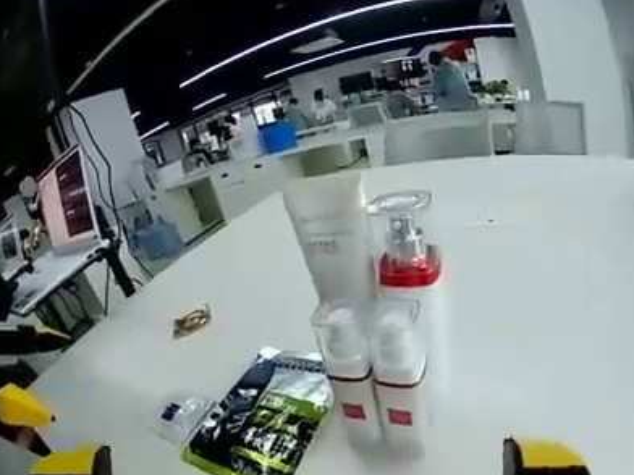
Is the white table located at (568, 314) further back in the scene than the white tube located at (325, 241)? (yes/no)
Yes.
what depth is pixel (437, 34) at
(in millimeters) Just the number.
4607
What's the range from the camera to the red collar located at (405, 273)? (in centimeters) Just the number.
19
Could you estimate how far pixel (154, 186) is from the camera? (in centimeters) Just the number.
356
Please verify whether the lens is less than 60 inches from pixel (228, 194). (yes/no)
No.
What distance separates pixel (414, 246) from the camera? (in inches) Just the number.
8
